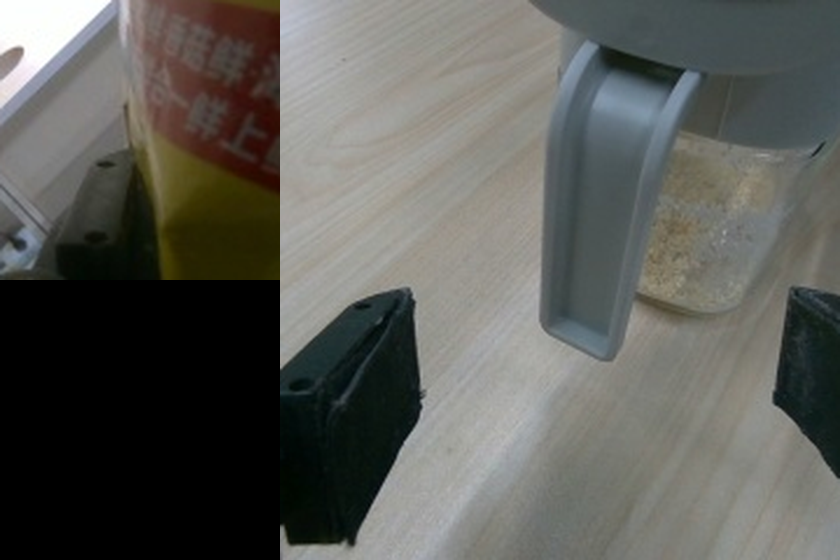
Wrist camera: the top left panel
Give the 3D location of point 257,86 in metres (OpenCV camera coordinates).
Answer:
(0.012, -0.005, 0.057)

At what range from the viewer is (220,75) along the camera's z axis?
0.192 feet

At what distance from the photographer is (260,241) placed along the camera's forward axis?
0.061 m

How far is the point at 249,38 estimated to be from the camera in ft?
0.184

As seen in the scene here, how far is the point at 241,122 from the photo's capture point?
0.191 ft

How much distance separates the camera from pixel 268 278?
0.200ft

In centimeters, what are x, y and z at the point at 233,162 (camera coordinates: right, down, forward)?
(1.0, 0.2, 5.9)

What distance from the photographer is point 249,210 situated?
0.060m

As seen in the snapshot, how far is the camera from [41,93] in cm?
170.7

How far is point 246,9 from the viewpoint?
56mm

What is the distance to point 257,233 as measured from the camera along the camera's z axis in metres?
0.060

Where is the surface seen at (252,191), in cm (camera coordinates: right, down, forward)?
(1.2, 0.5, 5.9)
